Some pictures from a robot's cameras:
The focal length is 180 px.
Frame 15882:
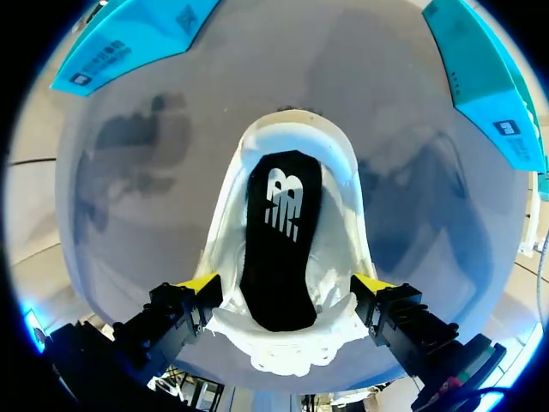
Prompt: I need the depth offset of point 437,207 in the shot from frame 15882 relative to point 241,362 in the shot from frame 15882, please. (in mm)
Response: -51

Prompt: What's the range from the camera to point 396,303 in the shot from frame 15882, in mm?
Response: 61

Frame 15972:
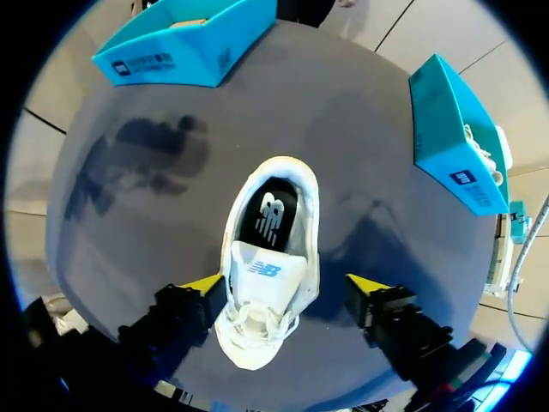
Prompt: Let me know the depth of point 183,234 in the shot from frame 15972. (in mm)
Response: 235

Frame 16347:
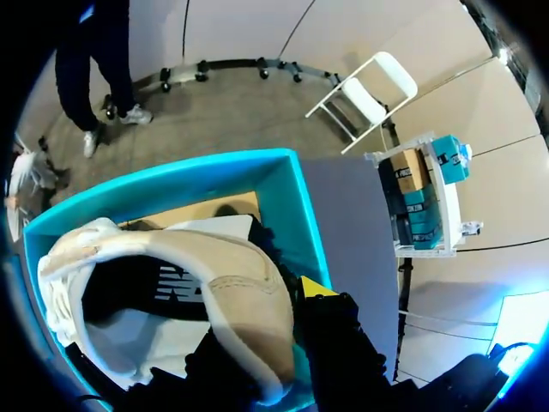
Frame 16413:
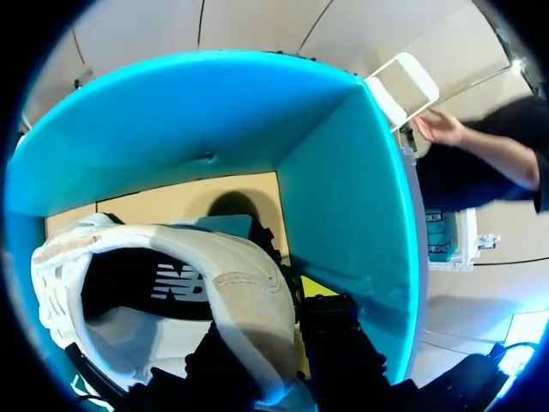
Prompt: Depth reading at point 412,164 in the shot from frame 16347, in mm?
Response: 975

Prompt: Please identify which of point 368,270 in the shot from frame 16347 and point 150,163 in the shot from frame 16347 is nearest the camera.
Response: point 368,270 in the shot from frame 16347

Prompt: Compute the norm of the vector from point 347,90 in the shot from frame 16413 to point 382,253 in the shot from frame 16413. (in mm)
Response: 79

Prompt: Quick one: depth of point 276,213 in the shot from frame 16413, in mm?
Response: 184

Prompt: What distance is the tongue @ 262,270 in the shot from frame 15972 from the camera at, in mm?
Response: 139

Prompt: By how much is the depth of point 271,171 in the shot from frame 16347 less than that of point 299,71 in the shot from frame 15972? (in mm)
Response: 82

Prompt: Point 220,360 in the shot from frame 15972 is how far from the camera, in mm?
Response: 223

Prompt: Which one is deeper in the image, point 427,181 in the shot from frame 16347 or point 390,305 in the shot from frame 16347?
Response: point 427,181 in the shot from frame 16347

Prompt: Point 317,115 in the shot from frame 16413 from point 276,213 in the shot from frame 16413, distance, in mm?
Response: 112

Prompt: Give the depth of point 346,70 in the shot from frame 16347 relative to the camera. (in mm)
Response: 1426

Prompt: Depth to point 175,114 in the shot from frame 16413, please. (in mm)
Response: 63

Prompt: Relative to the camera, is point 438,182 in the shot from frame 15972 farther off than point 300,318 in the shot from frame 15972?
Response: yes

